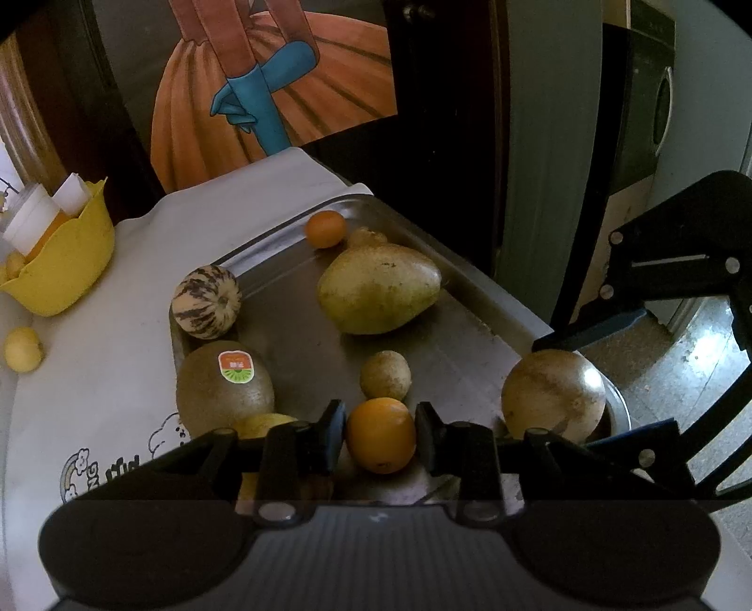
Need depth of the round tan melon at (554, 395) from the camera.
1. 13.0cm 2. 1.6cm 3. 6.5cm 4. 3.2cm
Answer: 1
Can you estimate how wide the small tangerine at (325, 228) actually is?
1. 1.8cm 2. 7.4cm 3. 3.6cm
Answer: 3
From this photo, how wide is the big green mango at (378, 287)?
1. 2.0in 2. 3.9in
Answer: 1
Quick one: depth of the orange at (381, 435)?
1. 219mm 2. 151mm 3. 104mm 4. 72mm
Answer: 2
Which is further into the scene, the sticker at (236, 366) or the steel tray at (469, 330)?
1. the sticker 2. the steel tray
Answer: 2
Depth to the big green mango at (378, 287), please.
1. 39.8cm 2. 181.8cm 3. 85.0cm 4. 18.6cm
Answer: 4
